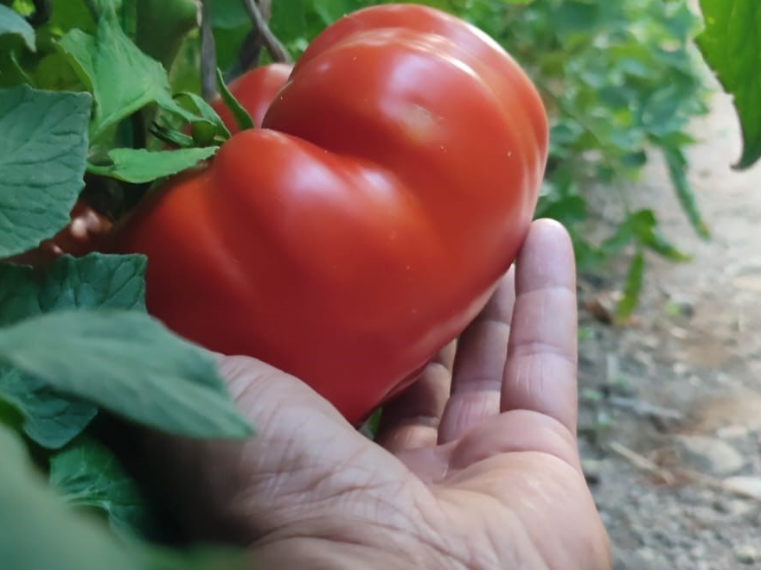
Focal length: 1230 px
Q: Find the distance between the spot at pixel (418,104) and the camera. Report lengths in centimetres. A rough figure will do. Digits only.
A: 33
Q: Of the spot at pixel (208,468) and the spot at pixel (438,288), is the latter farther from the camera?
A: Yep.
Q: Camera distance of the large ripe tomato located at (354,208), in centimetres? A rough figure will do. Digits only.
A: 31
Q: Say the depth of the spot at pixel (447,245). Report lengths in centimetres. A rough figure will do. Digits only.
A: 33
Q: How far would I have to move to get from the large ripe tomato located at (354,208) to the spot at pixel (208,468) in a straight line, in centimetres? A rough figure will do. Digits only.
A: 8
